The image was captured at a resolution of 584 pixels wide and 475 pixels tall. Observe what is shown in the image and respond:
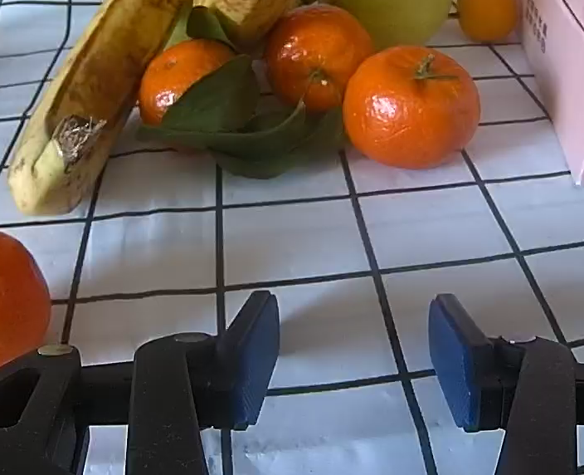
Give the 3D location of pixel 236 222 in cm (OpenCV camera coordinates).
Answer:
(-1.9, -0.5, 20.9)

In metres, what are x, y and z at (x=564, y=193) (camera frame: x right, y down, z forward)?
(0.099, -0.014, 0.211)

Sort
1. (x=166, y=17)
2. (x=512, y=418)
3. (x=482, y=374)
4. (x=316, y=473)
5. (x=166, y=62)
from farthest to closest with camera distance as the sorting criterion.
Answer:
(x=166, y=17), (x=166, y=62), (x=316, y=473), (x=482, y=374), (x=512, y=418)

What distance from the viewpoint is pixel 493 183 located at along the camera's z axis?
0.218m

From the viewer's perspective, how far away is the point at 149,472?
7.0 cm

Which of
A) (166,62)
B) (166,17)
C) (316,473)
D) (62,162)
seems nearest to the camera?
(316,473)

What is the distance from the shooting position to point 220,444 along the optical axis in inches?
5.79

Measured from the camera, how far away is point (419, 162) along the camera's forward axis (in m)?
0.213

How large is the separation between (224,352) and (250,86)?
0.463 ft

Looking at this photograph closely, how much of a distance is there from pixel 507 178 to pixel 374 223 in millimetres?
56

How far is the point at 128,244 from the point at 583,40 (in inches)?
6.90

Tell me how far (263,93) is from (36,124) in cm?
9.3

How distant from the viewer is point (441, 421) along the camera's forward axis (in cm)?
14.8

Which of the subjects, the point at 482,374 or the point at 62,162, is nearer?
the point at 482,374

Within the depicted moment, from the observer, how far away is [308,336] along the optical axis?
0.564 feet

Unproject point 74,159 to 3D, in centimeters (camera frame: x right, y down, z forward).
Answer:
(-6.8, -2.3, 18.4)

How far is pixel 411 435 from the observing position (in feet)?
0.478

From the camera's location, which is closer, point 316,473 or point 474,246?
point 316,473

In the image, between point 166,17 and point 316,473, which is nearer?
point 316,473

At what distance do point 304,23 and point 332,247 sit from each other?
0.307 ft

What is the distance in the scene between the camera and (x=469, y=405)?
101 mm

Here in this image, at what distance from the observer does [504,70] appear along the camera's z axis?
28.2 cm

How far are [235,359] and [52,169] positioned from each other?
106 mm
